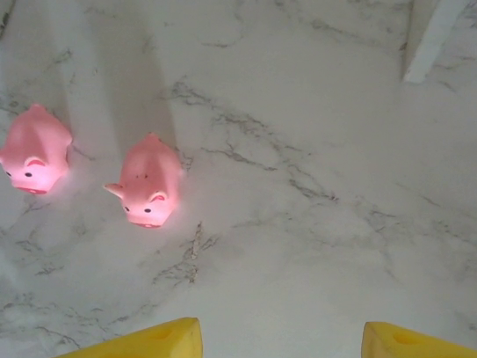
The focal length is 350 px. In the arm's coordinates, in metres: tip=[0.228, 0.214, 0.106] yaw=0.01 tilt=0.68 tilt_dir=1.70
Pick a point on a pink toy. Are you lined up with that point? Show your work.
Pink toy: pixel (38, 141)
Spot straight below the gripper: (301, 316)
Error right in the picture ≈ -0.144 m
Error up in the picture ≈ 0.093 m
Picture right, in the arm's axes = (cos(yaw), sin(yaw)) = (cos(0.01), sin(0.01)) = (1.000, 0.010)
Picture up, in the arm's axes = (-sin(yaw), cos(yaw)) = (-0.010, 1.000)
Move = error right * picture right + error up * picture up = -0.144 * (1.000, 0.010) + 0.093 * (-0.010, 1.000) = (-0.145, 0.092) m
Target = tip + move = (0.228, 0.214) + (-0.145, 0.092) = (0.083, 0.306) m
Distance to move = sqrt((-0.145)^2 + 0.092^2) = 0.172 m
Lined up (within 0.02 m)? 0.172 >= 0.02, so no
